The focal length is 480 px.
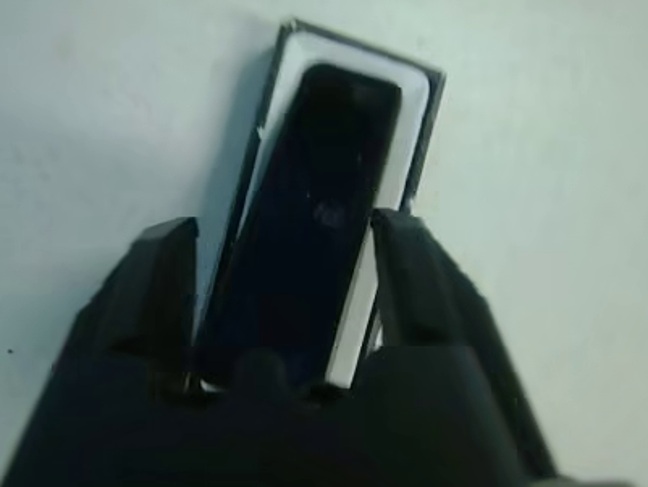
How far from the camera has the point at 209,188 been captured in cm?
14.5

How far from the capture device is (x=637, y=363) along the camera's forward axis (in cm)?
19.7

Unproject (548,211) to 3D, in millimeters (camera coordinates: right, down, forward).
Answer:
(80, -12, 180)

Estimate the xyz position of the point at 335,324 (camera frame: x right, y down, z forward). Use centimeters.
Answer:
(0.3, 2.3, 13.5)

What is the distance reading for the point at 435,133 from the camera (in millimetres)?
166

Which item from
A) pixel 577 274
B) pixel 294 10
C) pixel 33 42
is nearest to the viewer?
pixel 33 42

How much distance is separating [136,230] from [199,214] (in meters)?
0.019

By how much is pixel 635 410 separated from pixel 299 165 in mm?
168

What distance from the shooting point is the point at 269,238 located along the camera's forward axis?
0.422 ft

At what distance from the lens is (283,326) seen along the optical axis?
0.429 feet

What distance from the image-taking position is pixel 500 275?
17.7cm

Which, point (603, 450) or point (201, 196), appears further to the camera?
point (603, 450)

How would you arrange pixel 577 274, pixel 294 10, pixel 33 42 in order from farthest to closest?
1. pixel 577 274
2. pixel 294 10
3. pixel 33 42

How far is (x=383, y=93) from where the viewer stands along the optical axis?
0.443ft

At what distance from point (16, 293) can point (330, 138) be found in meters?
0.100

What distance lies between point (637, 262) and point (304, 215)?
5.44 inches

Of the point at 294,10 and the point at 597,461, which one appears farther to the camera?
the point at 597,461

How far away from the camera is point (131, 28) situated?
135 mm

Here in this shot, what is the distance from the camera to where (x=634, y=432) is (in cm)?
19.9

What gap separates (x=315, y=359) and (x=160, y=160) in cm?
7.4

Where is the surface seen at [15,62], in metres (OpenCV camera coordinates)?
(-0.086, -0.051, 0.126)

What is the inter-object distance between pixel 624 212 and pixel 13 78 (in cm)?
21.1
